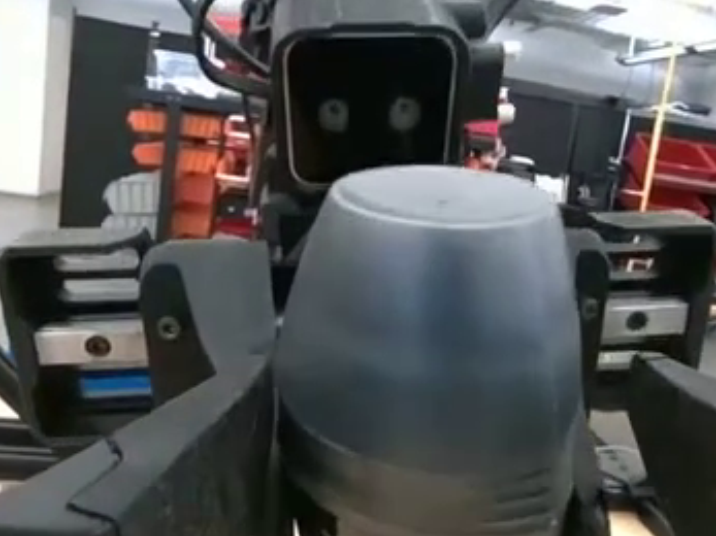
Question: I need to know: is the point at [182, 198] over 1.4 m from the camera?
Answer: yes

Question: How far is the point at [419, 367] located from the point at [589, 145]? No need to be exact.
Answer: 4.9 m

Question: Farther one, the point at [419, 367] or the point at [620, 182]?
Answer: the point at [620, 182]

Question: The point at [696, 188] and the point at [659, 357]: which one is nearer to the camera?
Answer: the point at [659, 357]

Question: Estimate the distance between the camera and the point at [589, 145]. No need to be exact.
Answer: 4.7 m

